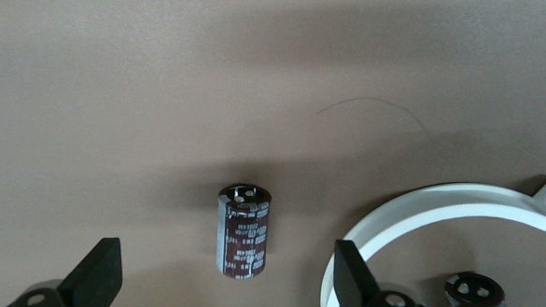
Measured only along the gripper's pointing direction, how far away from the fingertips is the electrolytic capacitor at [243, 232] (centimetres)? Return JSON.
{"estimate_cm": 3.3}
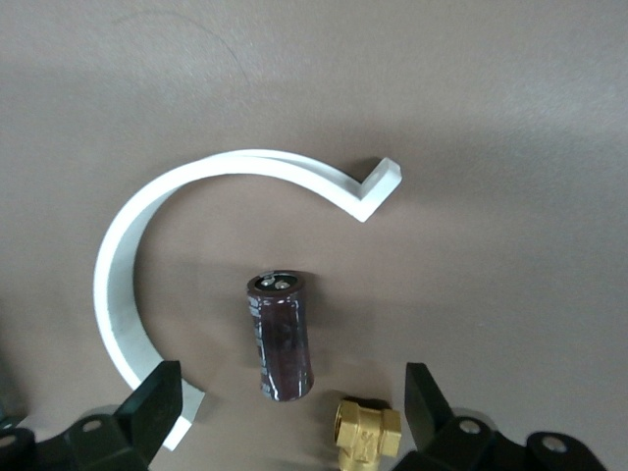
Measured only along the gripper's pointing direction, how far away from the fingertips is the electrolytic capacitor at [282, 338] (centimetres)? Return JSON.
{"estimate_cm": 2.1}
